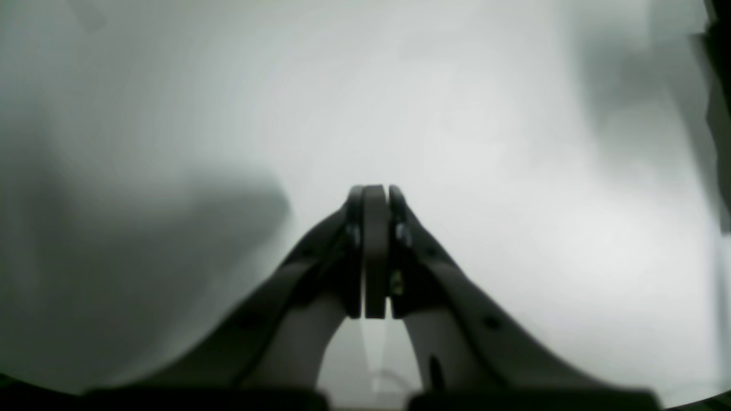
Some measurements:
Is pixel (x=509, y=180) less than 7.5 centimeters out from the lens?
No
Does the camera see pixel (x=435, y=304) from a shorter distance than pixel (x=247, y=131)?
Yes
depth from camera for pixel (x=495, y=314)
That's 6.5 centimeters.
